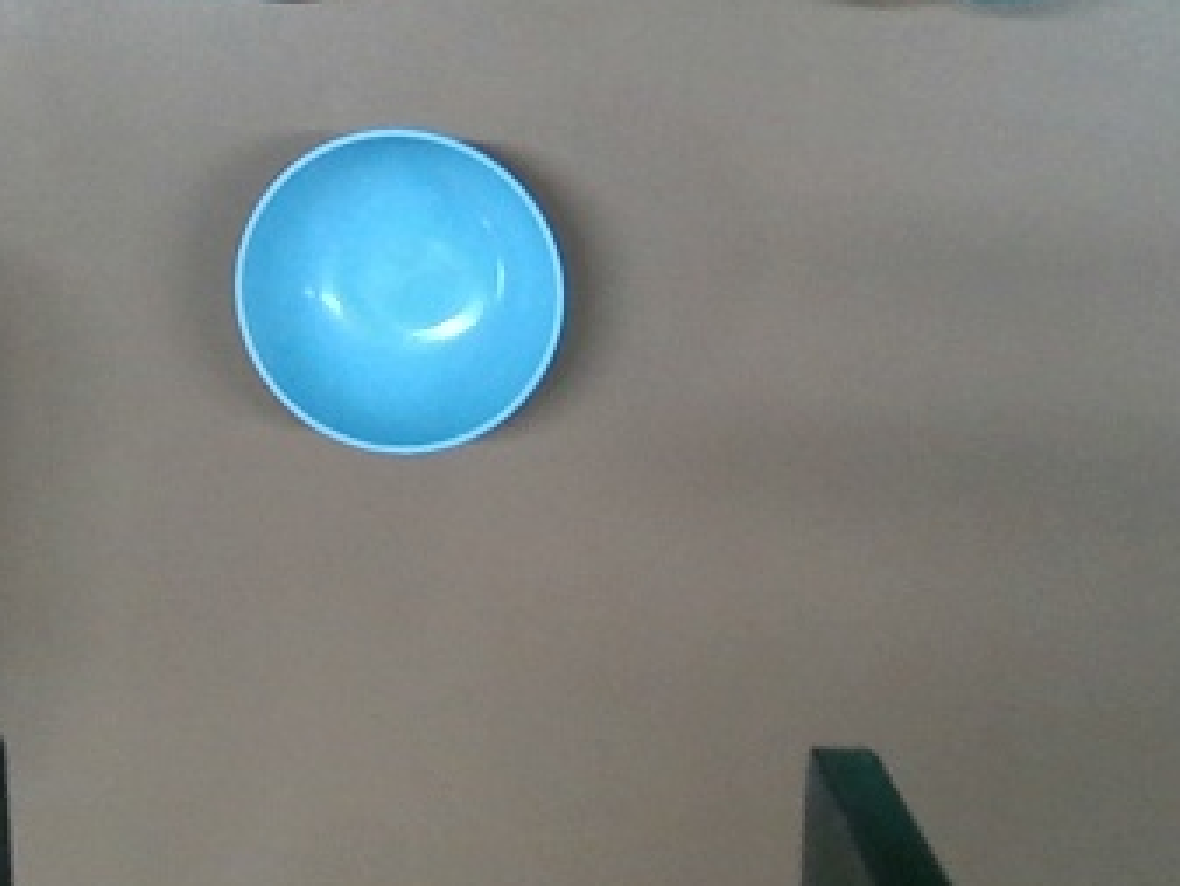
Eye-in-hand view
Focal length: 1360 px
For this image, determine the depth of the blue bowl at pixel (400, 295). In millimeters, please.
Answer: 599mm
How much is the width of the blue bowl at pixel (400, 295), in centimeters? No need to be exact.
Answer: 14cm
